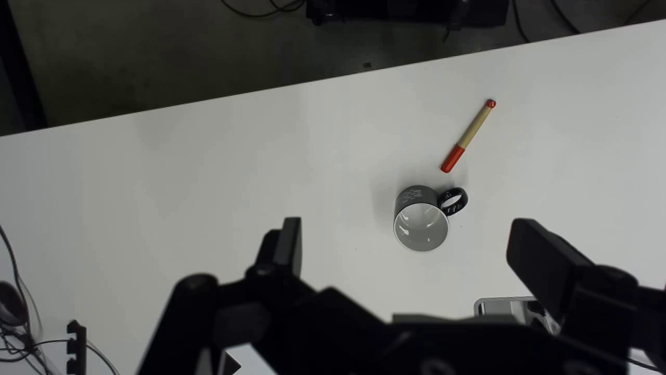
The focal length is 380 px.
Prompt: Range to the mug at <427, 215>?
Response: The mug at <427, 215> has a depth from the camera of 66.4 centimeters.

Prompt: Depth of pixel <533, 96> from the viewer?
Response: The range from the camera to pixel <533, 96> is 60.7 centimeters.

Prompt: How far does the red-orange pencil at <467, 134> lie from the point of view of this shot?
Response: From the viewpoint of this photo, the red-orange pencil at <467, 134> is 63.6 centimeters away.

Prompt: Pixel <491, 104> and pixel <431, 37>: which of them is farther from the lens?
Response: Of the pair pixel <491, 104> and pixel <431, 37>, the one farther out is pixel <431, 37>.

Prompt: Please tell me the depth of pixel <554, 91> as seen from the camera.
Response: Seen from the camera, pixel <554, 91> lies at a depth of 60.0 centimeters.

